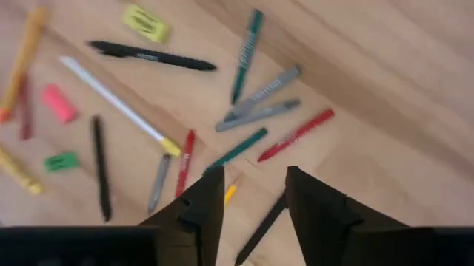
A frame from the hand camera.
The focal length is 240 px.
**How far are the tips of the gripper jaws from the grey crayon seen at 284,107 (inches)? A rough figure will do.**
I'd put it at 5 in.

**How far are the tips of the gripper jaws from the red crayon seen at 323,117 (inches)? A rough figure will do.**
I'd put it at 5 in.

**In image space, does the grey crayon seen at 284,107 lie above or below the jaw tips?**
In the picture, the grey crayon seen at 284,107 is above the jaw tips.

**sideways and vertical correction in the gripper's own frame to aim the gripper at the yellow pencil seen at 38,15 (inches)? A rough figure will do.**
It's 9 in left and 3 in up in the gripper's frame.

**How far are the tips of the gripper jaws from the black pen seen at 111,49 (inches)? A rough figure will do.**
I'd put it at 9 in.

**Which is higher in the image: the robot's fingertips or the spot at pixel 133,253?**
The robot's fingertips are higher in the image.

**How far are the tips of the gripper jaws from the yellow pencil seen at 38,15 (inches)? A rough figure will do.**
I'd put it at 13 in.

